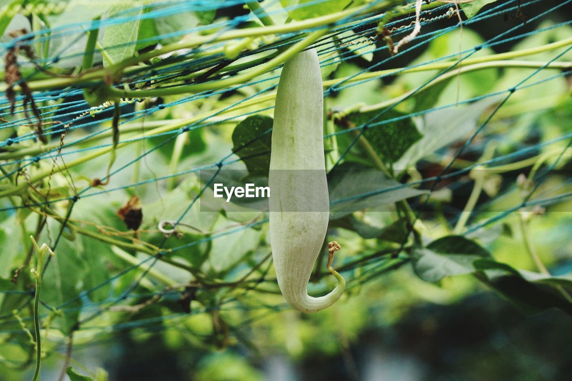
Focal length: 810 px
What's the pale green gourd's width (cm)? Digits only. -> 4.8
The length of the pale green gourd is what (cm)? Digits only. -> 21.5
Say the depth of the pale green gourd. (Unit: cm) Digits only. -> 67.5
